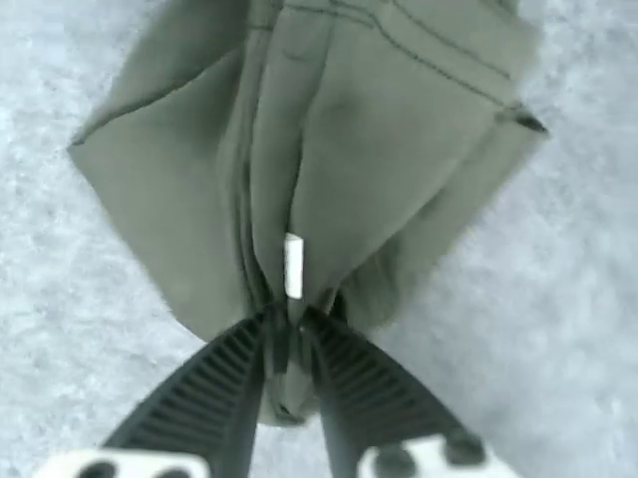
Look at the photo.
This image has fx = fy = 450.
Input: The surface at (589, 119) to the surface at (412, 318), how far, in cm?
Output: ~11.0 centimetres.
Input: The surface at (136, 137) to the surface at (156, 441), how far, in cm?
Output: ~13.3 centimetres.
Input: The surface at (336, 359) to the surface at (85, 75), how far, in cm?
Output: ~16.5 centimetres.
Input: Check: the surface at (156, 441) nearer than 3.8 centimetres to camera?
Output: No.
Input: which of the surface at (136, 137) and the surface at (336, 359) does the camera see from farther away
Output: The surface at (136, 137).
Input: How far away does the surface at (589, 119) sit from the point where this was shot, in cm?
Output: ~18.1 centimetres.
